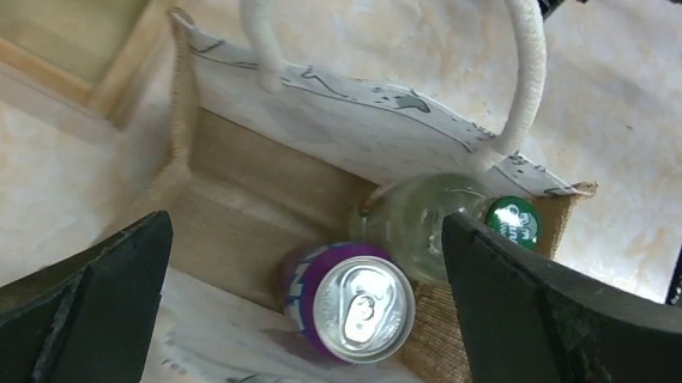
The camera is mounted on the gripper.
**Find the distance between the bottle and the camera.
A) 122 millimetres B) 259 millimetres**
B

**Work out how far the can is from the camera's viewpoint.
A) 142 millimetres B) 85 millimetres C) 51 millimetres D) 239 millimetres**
D

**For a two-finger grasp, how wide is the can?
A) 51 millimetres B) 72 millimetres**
B

